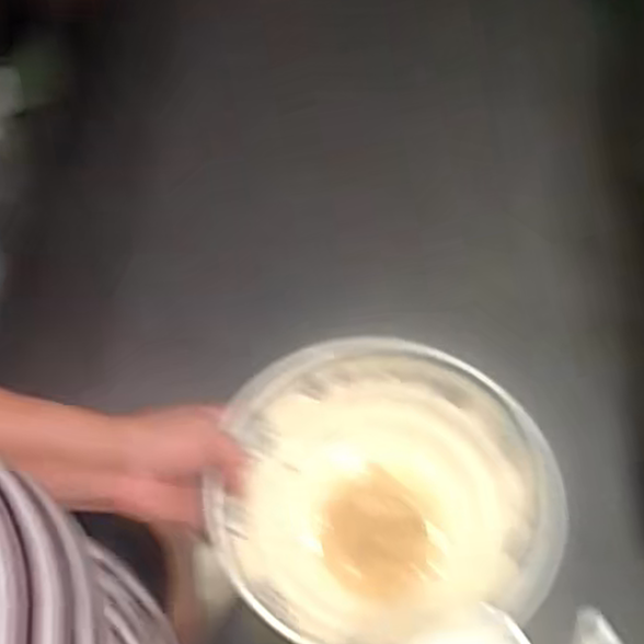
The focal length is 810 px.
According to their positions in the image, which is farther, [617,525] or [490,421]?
[617,525]

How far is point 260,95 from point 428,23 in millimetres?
415

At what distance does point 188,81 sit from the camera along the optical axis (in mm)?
1765

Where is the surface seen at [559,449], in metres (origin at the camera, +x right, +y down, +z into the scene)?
(0.409, 0.221, 1.419)

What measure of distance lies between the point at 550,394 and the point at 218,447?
101.1 centimetres

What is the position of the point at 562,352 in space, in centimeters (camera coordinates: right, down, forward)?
(41.0, 5.2, 140.6)

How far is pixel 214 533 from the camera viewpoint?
514 millimetres

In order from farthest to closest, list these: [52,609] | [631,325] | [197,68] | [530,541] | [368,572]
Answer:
[197,68]
[631,325]
[368,572]
[530,541]
[52,609]

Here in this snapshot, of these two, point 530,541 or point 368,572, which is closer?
point 530,541

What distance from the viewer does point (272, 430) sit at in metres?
0.571

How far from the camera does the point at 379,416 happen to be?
1.923 ft

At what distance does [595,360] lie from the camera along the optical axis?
1.386 m

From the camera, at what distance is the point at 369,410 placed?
58.6 cm

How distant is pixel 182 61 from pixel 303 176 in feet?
1.204

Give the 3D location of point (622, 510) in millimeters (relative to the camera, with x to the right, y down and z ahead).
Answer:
(505, 318, 1385)

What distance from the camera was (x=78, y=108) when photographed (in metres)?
1.681

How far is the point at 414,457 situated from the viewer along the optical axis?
23.04 inches

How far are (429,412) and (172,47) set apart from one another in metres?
1.407

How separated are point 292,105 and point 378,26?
26.7 cm

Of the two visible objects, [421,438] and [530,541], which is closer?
[530,541]

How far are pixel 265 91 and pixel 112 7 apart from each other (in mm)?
359

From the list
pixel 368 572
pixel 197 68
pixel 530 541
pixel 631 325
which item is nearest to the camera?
pixel 530 541

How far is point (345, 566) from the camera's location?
556 millimetres
